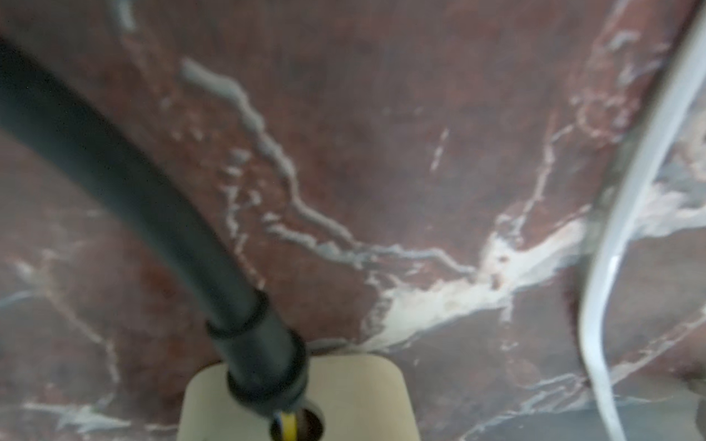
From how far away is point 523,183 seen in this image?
0.07 meters

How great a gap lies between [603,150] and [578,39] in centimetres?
2.3

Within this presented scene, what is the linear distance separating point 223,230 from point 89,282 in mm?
23

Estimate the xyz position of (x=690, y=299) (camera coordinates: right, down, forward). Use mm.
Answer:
(93, 22, 118)

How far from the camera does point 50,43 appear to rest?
0.04 m

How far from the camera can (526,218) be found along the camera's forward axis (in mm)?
80

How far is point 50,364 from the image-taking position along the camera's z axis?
0.194ft

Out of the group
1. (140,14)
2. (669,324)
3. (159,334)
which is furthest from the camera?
(669,324)

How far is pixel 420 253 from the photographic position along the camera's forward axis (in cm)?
7.5

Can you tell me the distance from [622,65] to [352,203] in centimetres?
4.8

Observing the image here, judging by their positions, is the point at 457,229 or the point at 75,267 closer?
the point at 75,267

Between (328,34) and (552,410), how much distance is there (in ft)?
0.44

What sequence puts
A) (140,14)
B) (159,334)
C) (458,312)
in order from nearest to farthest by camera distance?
(140,14)
(159,334)
(458,312)

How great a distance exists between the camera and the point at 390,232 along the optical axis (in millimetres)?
70

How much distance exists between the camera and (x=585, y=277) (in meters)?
0.10

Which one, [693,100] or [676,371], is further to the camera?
[676,371]

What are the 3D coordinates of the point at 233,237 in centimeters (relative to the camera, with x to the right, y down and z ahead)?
(-2.0, 0.3, 6.0)

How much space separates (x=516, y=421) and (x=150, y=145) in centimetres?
13.3

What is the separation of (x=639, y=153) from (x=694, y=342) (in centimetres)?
9.3

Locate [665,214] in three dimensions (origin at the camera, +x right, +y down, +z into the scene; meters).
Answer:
(0.068, -0.001, 0.094)

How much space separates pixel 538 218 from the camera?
8.1 centimetres

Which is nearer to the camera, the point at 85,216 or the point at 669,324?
the point at 85,216

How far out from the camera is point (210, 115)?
0.05m
